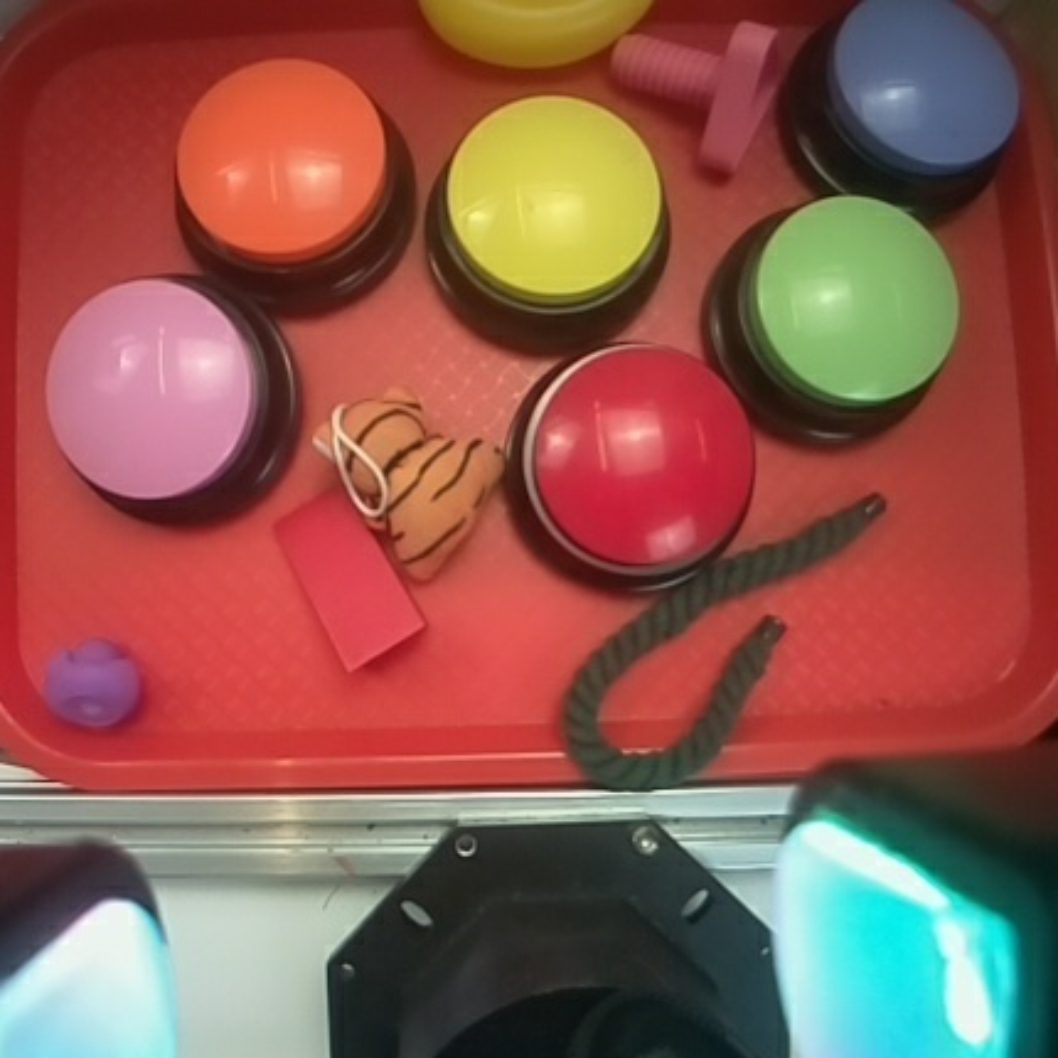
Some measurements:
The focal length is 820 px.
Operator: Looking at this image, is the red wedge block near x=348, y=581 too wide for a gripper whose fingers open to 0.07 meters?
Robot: no
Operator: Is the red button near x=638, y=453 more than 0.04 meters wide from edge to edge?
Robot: yes
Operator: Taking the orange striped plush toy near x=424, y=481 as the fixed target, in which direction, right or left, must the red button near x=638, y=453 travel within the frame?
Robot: left
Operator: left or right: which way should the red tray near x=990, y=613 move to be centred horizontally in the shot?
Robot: left
